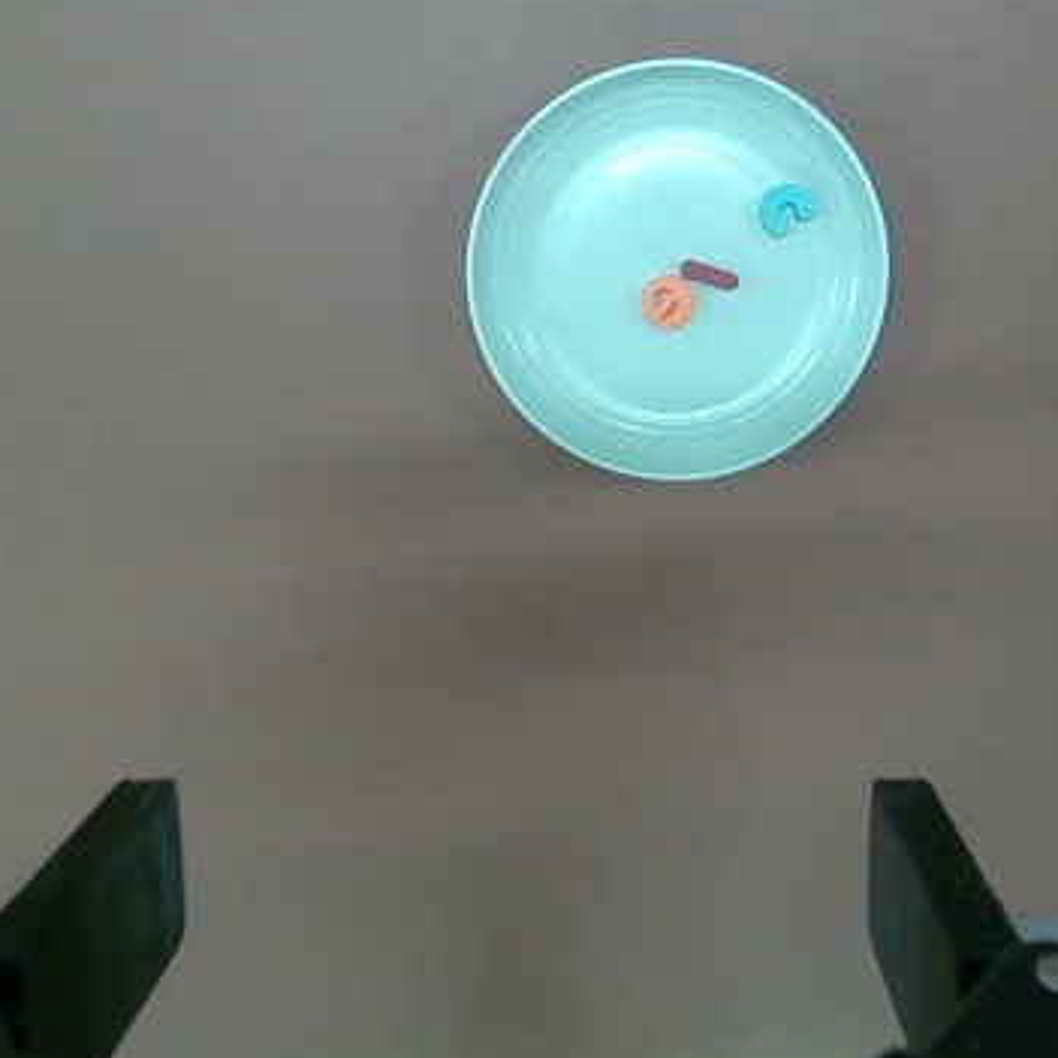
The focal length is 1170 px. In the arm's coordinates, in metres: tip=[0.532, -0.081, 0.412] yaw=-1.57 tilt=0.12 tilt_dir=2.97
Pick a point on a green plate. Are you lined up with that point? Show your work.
Green plate: at (595, 321)
Where the gripper would land: (598, 319)
Gap right in the image ≈ -0.001 m
Gap up in the image ≈ -0.001 m
Image right, in the arm's axes = (cos(yaw), sin(yaw)) = (cos(-1.57), sin(-1.57)) = (0.001, -1.000)
Image up, in the arm's axes = (-sin(yaw), cos(yaw)) = (1.000, 0.001)
Move = gap right × image right + gap up × image up = -0.001 × (0.001, -1.000) + (-0.001) × (1.000, 0.001) = (-0.001, 0.001) m
Target = tip + move = (0.532, -0.081) + (-0.001, 0.001) = (0.531, -0.080) m
Distance to move = √((-0.001)² + 0.001²) = 0.001 m
Lined up (within 0.02 m)? 0.001 < 0.02, so yes
